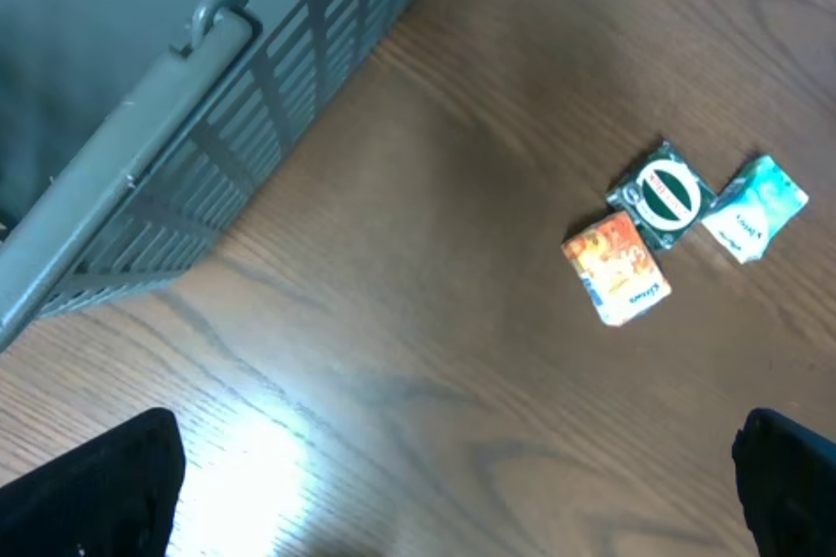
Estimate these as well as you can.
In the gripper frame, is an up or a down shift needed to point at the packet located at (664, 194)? In the gripper's frame, the vertical direction toward the packet located at (664, 194) is down.
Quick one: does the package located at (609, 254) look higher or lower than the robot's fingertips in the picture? In the picture, the package located at (609, 254) appears higher than the robot's fingertips.
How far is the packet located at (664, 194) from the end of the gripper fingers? That's about 15.6 inches.
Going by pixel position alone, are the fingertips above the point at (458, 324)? No.
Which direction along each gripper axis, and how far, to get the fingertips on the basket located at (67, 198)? Move 4.5 inches left, 0.4 inches up and 3.4 inches forward.
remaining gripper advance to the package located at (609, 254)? About 12.2 inches, forward only.
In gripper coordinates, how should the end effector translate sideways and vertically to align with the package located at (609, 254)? To line the gripper up with the package located at (609, 254) in its own frame, it should move 4.6 inches right and 5.0 inches down.
